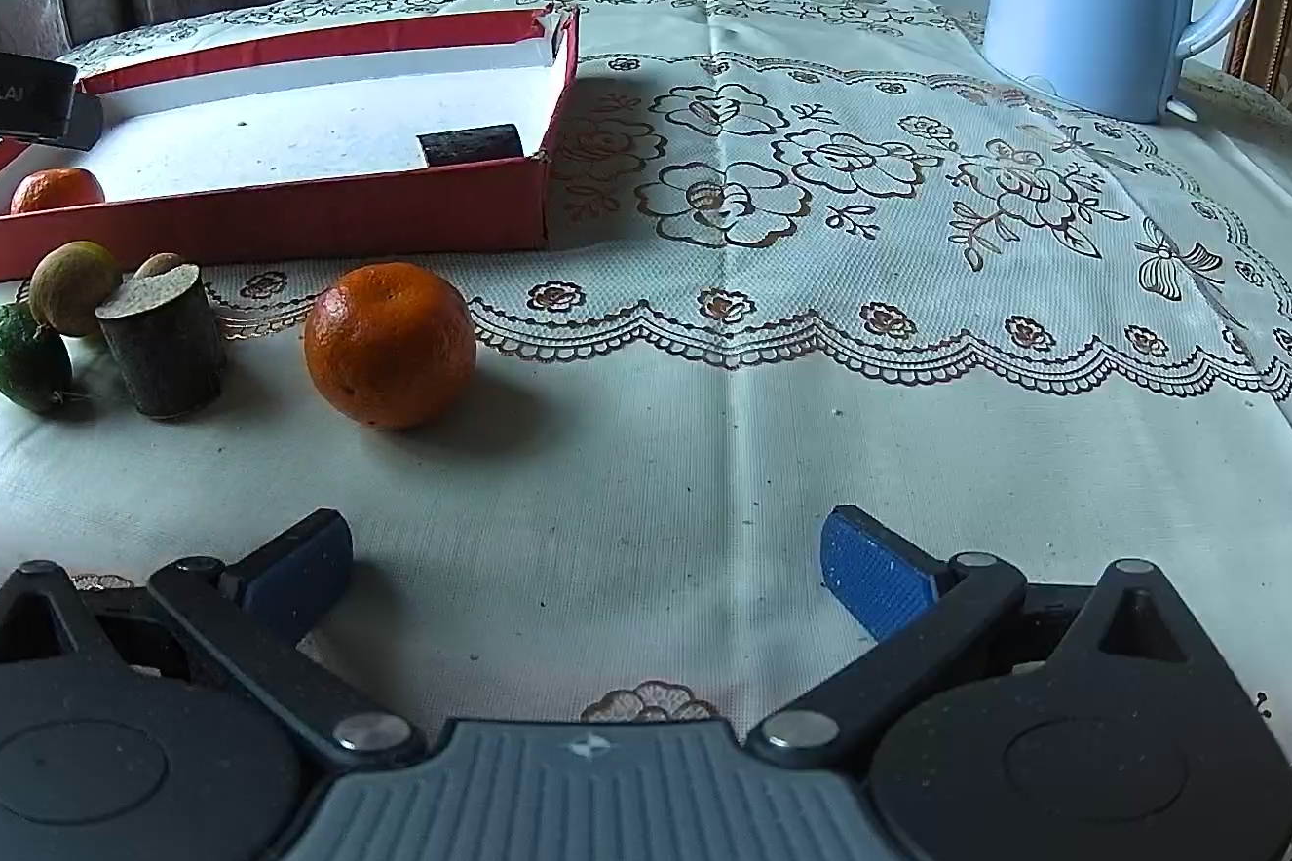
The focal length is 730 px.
- Which is horizontally closer to the image's right edge, the small orange at pixel column 391, row 338 or the blue kettle?
- the blue kettle
- If a cursor that belongs on the blue kettle sat on the small orange at pixel column 391, row 338 instead, which way would it be off, right or left?
- left
- If a depth image from this camera shows near things brighter, would the blue kettle appear brighter than the small orange at pixel column 391, row 338?
- no
- Would a gripper entering from the right border of the photo reach the red box at pixel column 337, row 96 sooner than one entering from the left border?
- no
- Scanning this photo from bottom to top, which of the small orange at pixel column 391, row 338 or the blue kettle do you reach last?
- the blue kettle
